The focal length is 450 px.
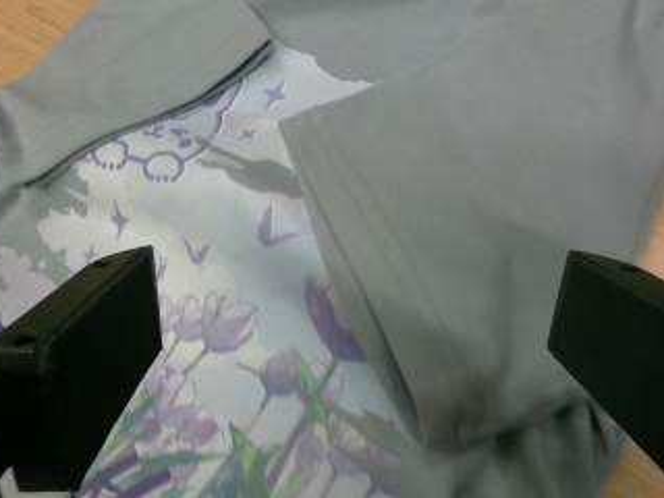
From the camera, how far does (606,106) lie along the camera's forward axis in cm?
17.6

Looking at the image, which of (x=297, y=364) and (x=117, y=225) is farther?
(x=117, y=225)

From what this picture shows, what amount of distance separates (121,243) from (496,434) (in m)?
0.170

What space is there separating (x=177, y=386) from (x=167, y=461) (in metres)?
0.027

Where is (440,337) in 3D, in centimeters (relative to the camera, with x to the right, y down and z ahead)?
(3.5, 2.8, 14.8)

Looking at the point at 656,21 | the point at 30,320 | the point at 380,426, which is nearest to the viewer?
the point at 30,320

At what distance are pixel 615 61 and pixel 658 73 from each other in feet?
0.051

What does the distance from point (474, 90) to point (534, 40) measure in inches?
1.34

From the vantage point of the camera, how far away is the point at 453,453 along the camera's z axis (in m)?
0.144

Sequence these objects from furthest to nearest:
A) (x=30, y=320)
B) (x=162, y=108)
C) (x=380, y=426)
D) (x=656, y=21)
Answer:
(x=162, y=108), (x=656, y=21), (x=380, y=426), (x=30, y=320)

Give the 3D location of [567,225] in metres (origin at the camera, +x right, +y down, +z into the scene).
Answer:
(0.081, -0.008, 0.160)

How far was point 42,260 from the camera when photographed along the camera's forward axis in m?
0.209

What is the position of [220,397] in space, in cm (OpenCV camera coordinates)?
(-4.2, 5.6, 16.9)

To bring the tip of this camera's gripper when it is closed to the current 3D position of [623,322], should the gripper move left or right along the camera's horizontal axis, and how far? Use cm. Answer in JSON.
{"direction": "right", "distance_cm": 4.7}

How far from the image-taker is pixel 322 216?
17.7 cm

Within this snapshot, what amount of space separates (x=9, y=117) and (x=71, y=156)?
4.4cm

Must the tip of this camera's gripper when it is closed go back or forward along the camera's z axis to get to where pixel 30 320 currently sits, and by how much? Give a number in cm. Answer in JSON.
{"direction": "back", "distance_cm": 4.7}

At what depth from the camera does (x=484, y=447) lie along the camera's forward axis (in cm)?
14.4

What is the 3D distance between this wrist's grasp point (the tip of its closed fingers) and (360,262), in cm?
5.2

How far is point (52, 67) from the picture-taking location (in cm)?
24.0

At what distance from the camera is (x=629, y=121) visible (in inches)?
6.77

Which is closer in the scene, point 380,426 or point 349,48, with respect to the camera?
point 380,426

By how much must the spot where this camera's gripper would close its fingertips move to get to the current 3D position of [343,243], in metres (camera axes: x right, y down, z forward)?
(0.001, -0.008, 0.056)

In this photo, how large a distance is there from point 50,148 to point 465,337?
20.9 centimetres

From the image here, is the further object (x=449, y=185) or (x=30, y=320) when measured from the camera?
(x=449, y=185)

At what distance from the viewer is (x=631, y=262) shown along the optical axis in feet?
0.497

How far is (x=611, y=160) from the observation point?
166 millimetres
